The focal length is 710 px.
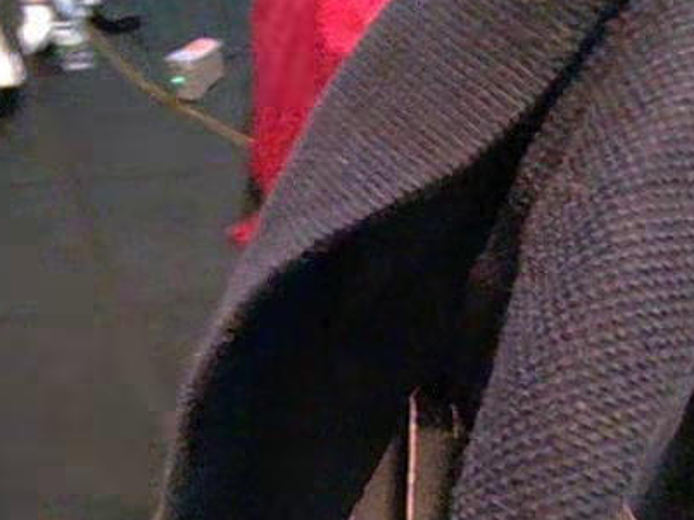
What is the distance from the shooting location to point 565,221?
0.061 metres

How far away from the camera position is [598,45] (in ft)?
0.210

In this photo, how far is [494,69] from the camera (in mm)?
68

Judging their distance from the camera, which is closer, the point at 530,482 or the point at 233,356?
the point at 530,482

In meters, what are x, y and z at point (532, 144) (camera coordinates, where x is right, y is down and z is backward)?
(0.018, -0.011, -0.068)

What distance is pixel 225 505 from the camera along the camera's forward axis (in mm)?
99

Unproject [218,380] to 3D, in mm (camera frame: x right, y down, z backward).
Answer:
(-15, 14, -83)

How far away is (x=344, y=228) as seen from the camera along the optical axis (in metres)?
0.073

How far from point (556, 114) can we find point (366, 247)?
0.084ft

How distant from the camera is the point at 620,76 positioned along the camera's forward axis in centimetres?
6.1

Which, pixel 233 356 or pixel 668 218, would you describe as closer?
pixel 668 218

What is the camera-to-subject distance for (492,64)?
6.8cm

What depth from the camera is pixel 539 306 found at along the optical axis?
60 mm

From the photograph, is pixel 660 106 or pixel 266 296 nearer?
pixel 660 106

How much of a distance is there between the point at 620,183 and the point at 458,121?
1.8cm

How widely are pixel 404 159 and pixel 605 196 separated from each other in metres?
0.021

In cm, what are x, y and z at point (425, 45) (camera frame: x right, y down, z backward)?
(0.8, -2.2, -7.3)

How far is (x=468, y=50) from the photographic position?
6.9 cm
